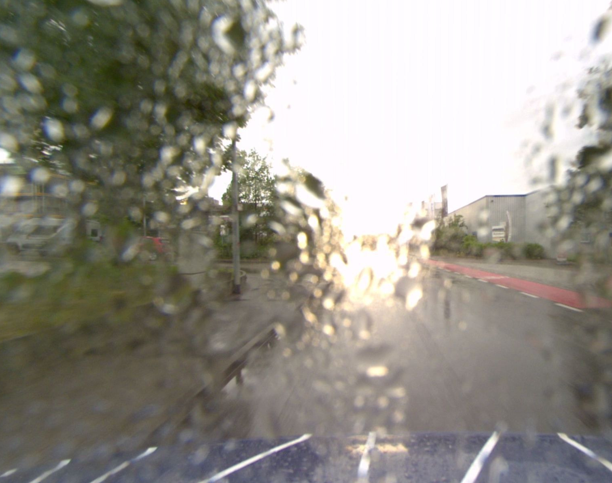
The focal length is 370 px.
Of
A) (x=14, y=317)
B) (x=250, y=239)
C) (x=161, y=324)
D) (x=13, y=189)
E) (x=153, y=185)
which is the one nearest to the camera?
(x=14, y=317)

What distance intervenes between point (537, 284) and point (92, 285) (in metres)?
12.1

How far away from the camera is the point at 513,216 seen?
32.2 m

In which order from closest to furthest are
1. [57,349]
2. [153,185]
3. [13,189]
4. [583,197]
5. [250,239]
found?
1. [57,349]
2. [583,197]
3. [153,185]
4. [250,239]
5. [13,189]

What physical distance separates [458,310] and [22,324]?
24.7 feet

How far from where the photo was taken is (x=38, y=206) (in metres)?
40.1

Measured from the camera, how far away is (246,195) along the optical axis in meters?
29.5

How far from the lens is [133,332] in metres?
6.39

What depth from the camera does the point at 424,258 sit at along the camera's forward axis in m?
30.2

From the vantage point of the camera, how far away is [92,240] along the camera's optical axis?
2784 centimetres

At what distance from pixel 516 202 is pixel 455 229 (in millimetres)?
6357

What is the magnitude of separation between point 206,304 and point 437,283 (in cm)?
781

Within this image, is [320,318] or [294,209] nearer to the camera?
[320,318]

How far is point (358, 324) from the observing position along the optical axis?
24.2ft

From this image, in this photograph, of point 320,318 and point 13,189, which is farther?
point 13,189

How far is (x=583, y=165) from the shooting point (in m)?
9.15

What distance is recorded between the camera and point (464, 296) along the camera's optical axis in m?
9.59

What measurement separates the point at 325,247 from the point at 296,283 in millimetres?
28427

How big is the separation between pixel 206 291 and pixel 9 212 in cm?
4170

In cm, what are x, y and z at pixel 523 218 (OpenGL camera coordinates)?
(2091, 228, -3200)

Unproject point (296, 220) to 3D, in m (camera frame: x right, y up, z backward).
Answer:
(-0.48, 1.82, -33.82)

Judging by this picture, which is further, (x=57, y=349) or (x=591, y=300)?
(x=591, y=300)

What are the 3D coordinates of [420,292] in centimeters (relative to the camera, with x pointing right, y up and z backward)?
(355, -157, -1071)
